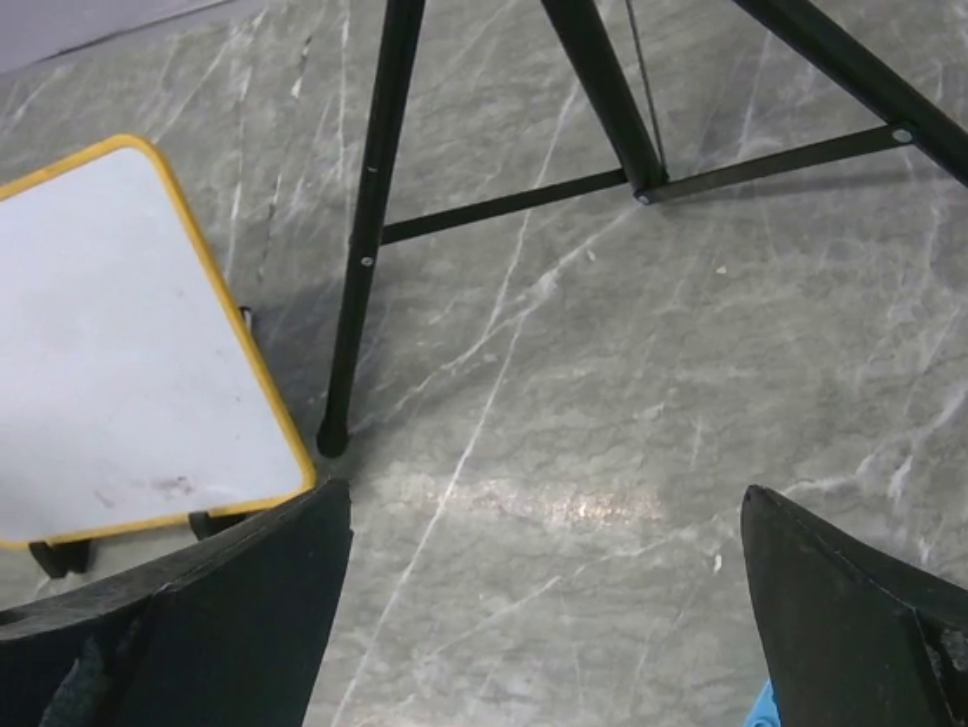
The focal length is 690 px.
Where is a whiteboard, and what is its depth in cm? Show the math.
Position in the image: (145, 418)
Edge pixels: (96, 147), (159, 525)
Span in the image = sqrt((159 - 96)^2 + (525 - 147)^2) = 383 px
True span: about 23.0 cm
Depth = focal length * true span / span in the image = 690 * 23.0 / 383 = 41.4 cm
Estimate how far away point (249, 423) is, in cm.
38.8
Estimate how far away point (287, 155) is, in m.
0.514
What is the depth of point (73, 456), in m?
0.436
